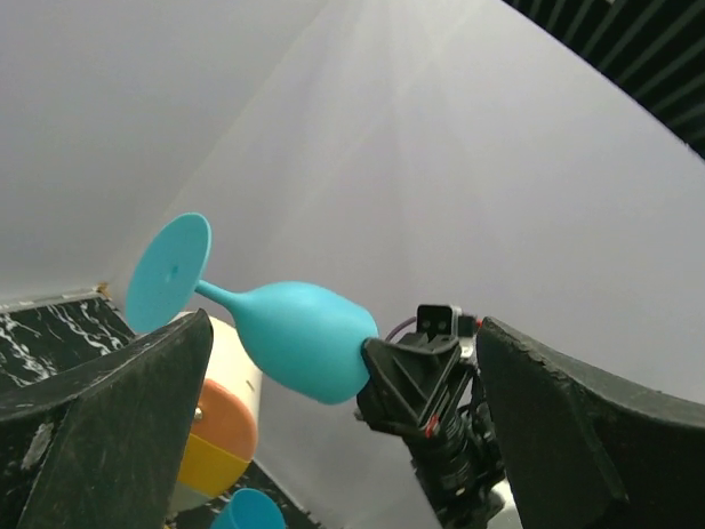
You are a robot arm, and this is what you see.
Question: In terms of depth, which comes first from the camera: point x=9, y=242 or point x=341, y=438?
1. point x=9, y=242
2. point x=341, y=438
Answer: 1

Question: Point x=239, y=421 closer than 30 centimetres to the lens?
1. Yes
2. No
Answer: 2

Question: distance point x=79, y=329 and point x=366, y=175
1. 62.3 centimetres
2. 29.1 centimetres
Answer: 1

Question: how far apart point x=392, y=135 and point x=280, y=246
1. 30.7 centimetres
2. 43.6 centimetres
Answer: 1

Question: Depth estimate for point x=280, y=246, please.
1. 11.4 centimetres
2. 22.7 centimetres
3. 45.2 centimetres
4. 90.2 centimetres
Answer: 4

